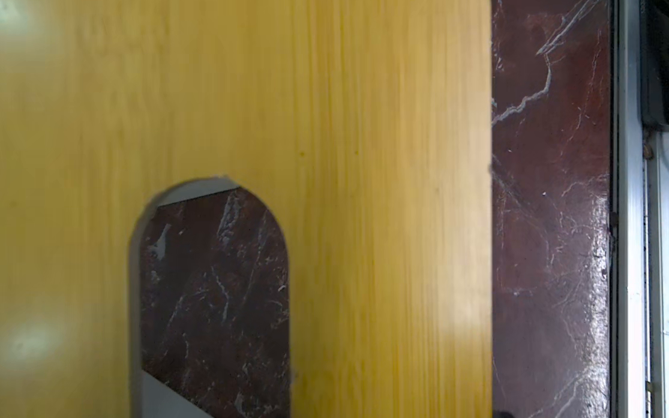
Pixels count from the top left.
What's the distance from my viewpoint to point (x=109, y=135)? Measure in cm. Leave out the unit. 9.8
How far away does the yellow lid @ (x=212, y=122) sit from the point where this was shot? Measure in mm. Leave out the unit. 94
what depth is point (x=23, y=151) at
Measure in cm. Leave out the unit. 10.1
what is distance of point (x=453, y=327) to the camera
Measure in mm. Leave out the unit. 86
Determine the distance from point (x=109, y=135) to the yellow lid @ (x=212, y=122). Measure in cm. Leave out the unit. 2.3
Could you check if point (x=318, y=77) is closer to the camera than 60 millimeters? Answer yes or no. no
